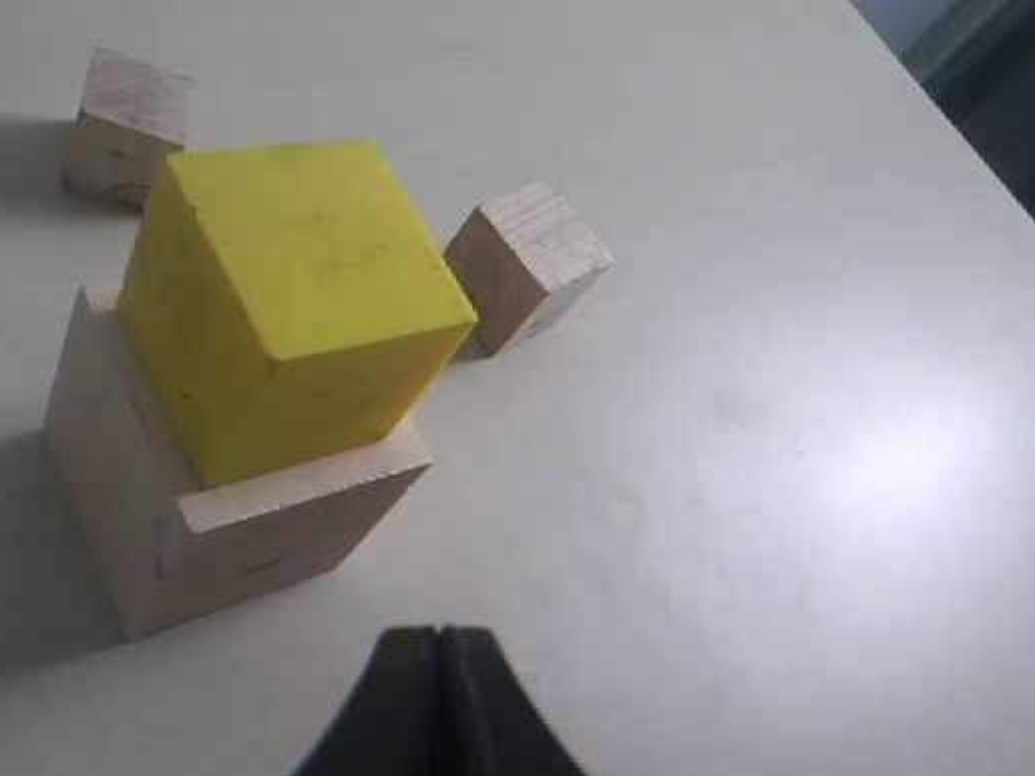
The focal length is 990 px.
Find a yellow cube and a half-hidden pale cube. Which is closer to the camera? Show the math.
Yellow cube: pixel (294, 306), depth ≈ 21.9 cm
Half-hidden pale cube: pixel (183, 551), depth ≈ 25.5 cm
Compare the depths: 21.9 < 25.5
Closer to the camera: yellow cube
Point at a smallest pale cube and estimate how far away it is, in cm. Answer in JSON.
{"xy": [523, 256], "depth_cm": 41.2}
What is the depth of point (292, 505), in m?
0.27
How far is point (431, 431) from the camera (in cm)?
40.5
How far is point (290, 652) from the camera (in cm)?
32.9
